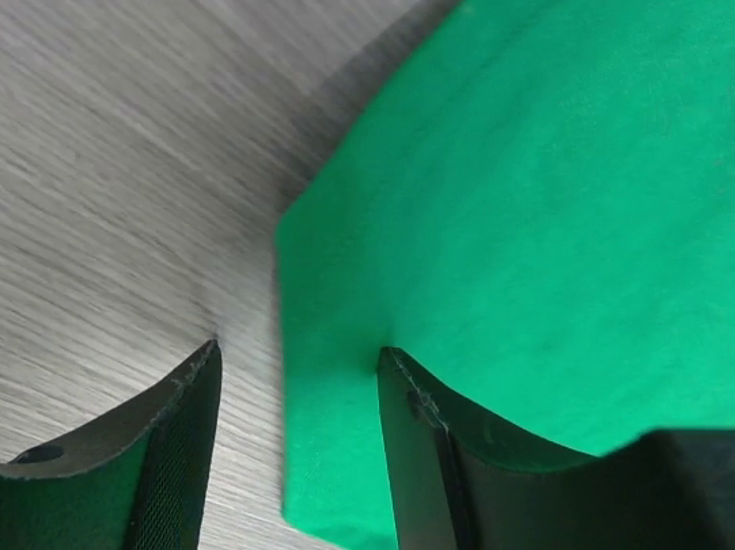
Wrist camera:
Side of the green cloth at column 526, row 220 with respect to the end effector: left or right?
Options: left | right

right

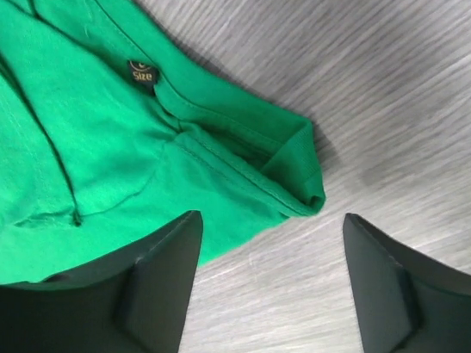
Side of the green t-shirt at column 106, row 158 with respect to the end effector: left or right?
Options: right | left

left

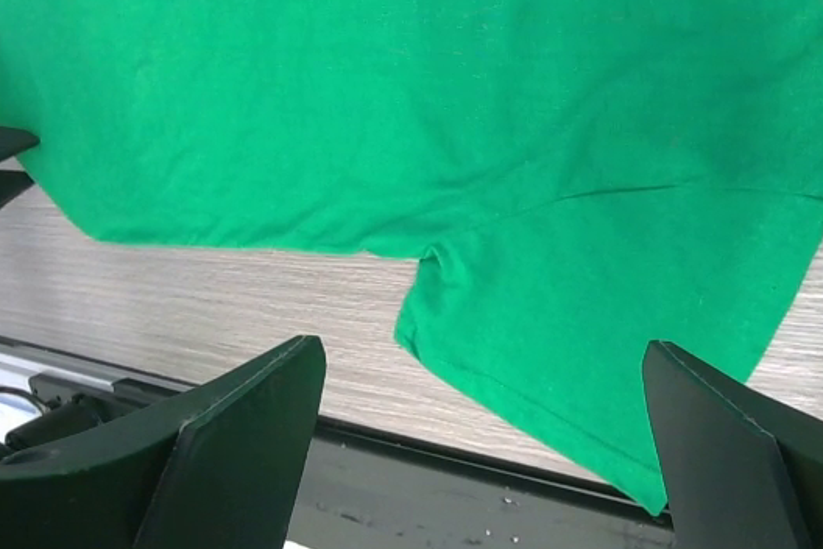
Side of the green cloth at column 604, row 108 with respect to the end effector: left or right?
Options: left | right

right

